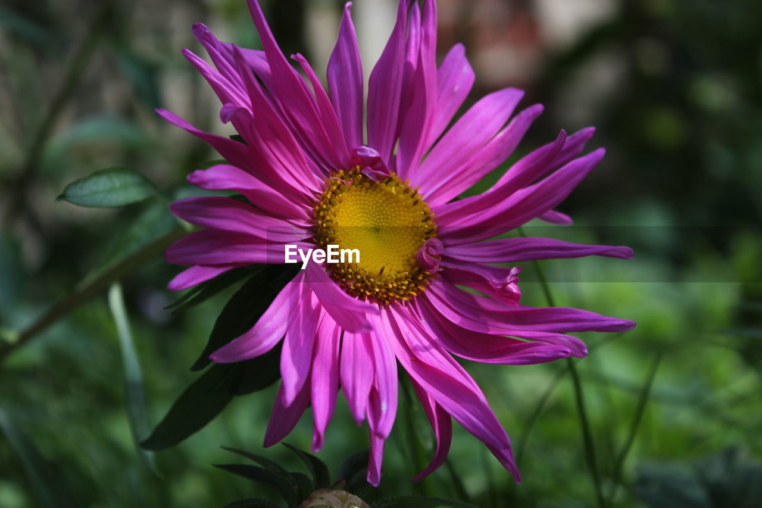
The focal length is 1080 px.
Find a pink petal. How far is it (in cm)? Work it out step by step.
Pixel: (531, 250)
Endpoints: (447, 250), (631, 250)
Span in the image = 631 - 447 = 184 px
Physical span ~ 3.0 cm
Depth = focal length * physical span / span in the image = 1080 * 3.0 / 184 = 17.6 cm
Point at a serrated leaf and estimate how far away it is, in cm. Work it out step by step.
Pixel: (245, 308)
Endpoints: (190, 369), (285, 265)
Span in the image = sqrt((285 - 190)**2 + (369 - 265)**2) = 141 px
Physical span ~ 2.2 cm
Depth = focal length * physical span / span in the image = 1080 * 2.2 / 141 = 16.9 cm
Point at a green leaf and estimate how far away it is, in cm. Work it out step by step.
Pixel: (131, 374)
Endpoints: (114, 284), (152, 470)
Span in the image = sqrt((152 - 114)**2 + (470 - 284)**2) = 190 px
Physical span ~ 3.6 cm
Depth = focal length * physical span / span in the image = 1080 * 3.6 / 190 = 20.5 cm
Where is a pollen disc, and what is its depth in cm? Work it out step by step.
Pixel: (375, 234)
Endpoints: (343, 170), (406, 298)
Span in the image = sqrt((406 - 343)**2 + (298 - 170)**2) = 143 px
Physical span ~ 2.4 cm
Depth = focal length * physical span / span in the image = 1080 * 2.4 / 143 = 18.1 cm
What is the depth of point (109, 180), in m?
0.18
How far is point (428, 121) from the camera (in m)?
0.18
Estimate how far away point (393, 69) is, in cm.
17.9
